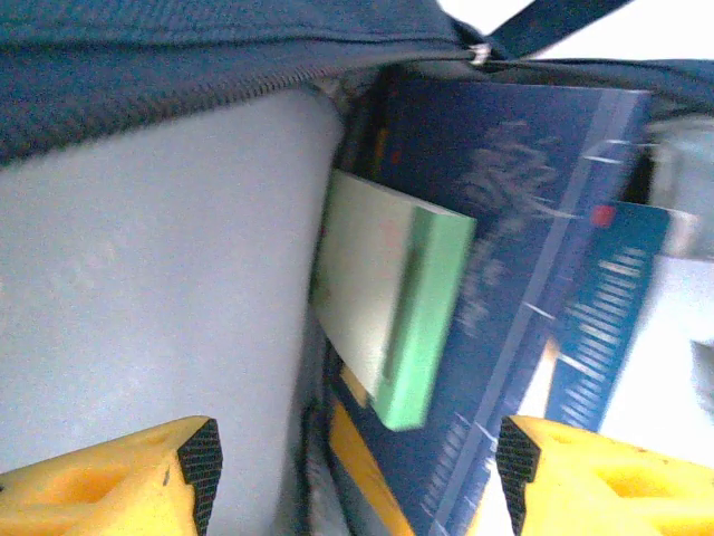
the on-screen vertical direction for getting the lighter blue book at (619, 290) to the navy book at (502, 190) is up
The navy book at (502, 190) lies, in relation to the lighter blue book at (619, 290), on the left side of it in the image.
